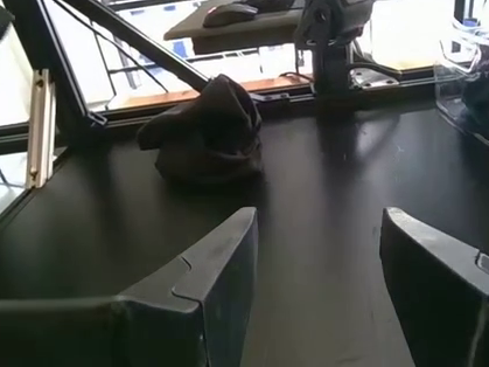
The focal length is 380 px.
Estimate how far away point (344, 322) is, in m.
0.227
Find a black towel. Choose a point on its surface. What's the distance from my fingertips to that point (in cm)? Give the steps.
Where the fingertips would meet: at (321, 221), depth ≈ 10.9 cm
Black towel: at (202, 133), depth ≈ 36.2 cm
Ahead = object depth - fingertip depth = 36.2 - 10.9 = 25.3 cm
Right of the fingertips ≈ -8.9 cm
Down from the fingertips ≈ -4.0 cm
Distance = √(ahead² + right² + down²) = √(25.3² + (-8.9)² + (-4.0)²) = 27.1 cm
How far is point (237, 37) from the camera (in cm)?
82.4
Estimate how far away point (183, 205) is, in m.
0.357
